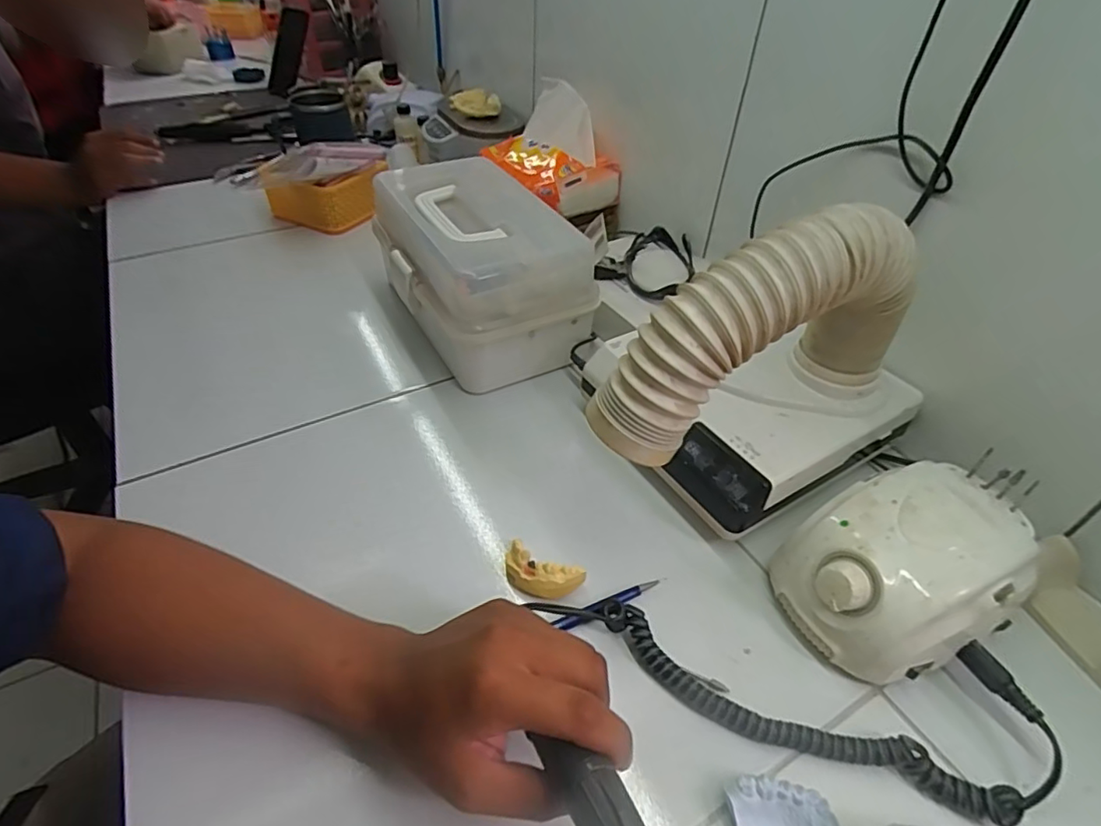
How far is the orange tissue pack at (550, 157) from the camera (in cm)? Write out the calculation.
Endpoints: (526, 126), (618, 203)
Physical span ≈ 15.4 cm
Span in pixels = √((618 - 526)² + (203 - 126)²) = 120 px
Focal length ≈ 570 px
Depth = focal length × physical span / span in pixels = 570 × 15.4 / 120 = 73.2 cm
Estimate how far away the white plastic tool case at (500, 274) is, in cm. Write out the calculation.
Endpoints: (479, 156), (479, 394)
Physical span ≈ 24.7 cm
Span in pixels = 394 - 156 = 238 px
Depth = focal length × physical span / span in pixels = 570 × 24.7 / 238 = 59.2 cm
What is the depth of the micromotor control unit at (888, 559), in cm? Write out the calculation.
Endpoints: (768, 572), (1038, 572)
Physical span ≈ 17.5 cm
Span in pixels = 1038 - 768 = 270 px
Depth = focal length × physical span / span in pixels = 570 × 17.5 / 270 = 36.9 cm
